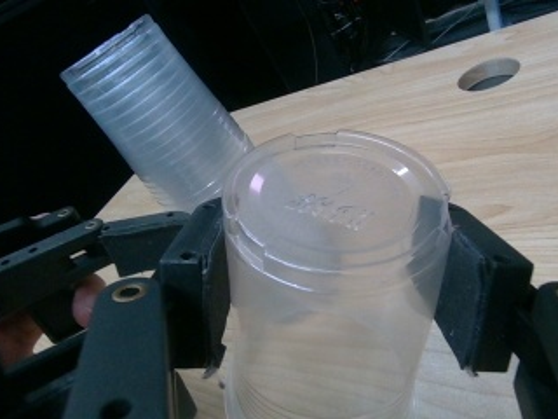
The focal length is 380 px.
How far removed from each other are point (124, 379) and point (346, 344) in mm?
44

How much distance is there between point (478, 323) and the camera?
0.07 m

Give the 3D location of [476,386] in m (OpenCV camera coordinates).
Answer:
(0.088, 0.079, 0.165)

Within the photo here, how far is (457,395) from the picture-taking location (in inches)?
6.57

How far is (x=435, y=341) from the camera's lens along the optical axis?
7.46 inches

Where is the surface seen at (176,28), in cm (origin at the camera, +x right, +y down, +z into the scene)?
(-37.6, -66.8, 140.4)

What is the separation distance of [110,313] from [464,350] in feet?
0.23

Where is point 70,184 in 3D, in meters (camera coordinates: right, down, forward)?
(-0.577, -0.070, 1.062)

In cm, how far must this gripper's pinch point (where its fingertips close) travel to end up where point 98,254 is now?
10.5

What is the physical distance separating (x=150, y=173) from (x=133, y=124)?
2.5 centimetres

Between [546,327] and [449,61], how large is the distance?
38.4 cm

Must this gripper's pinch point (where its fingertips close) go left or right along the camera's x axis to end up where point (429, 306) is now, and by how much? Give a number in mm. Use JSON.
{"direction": "right", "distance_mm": 23}

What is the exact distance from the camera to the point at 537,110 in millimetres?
266

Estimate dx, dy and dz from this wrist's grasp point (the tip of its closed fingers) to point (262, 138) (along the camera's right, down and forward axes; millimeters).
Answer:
(-33, -96, 371)

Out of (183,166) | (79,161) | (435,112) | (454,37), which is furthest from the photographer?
(454,37)

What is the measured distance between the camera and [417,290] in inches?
3.09

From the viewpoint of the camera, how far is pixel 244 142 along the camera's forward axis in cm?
20.3

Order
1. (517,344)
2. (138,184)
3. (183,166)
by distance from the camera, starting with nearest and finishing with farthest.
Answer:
(517,344) → (183,166) → (138,184)

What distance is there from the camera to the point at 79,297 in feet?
0.55

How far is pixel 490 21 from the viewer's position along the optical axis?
142.8 centimetres

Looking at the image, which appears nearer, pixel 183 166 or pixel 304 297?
pixel 304 297

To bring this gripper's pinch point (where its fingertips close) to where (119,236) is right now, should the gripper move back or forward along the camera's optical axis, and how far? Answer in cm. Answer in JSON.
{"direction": "forward", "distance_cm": 4.4}

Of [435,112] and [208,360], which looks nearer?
[208,360]

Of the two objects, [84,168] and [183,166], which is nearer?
[183,166]

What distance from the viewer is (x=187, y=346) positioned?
0.249 ft

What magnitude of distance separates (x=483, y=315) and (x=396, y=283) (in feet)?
0.06

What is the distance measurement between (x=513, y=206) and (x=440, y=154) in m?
0.08
